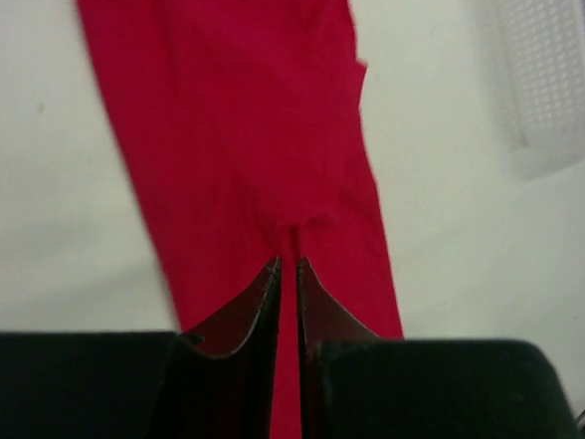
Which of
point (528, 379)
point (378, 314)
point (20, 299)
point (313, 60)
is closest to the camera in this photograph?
point (528, 379)

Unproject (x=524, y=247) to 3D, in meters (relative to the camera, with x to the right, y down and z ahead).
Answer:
(0.323, 0.039, 0.524)

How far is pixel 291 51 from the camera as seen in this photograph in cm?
33.6

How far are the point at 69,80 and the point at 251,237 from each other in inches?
6.63

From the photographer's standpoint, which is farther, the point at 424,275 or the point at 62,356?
the point at 424,275

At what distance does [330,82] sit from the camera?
35.8cm

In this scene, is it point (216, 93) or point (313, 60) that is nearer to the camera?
point (216, 93)

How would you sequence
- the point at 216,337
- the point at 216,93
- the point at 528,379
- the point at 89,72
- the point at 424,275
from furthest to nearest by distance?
the point at 424,275, the point at 216,93, the point at 89,72, the point at 216,337, the point at 528,379

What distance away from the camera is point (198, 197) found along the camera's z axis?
0.974 feet

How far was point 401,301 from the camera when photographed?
1.331ft

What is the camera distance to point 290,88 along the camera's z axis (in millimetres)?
334

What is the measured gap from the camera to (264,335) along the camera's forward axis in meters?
0.10

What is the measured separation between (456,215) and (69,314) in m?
0.40

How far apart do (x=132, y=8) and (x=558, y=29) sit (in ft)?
1.44

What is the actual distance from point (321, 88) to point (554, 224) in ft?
1.46

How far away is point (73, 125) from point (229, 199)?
4.62 inches

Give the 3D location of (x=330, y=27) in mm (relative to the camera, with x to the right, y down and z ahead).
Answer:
(36, -179, 359)

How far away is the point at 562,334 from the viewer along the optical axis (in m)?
0.57

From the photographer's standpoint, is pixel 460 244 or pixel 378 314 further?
pixel 460 244

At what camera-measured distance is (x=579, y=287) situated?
1.959 ft

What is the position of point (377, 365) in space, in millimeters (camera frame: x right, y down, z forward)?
(7, 12, 32)

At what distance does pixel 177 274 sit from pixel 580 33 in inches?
18.73

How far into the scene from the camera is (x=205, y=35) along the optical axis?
0.974 feet
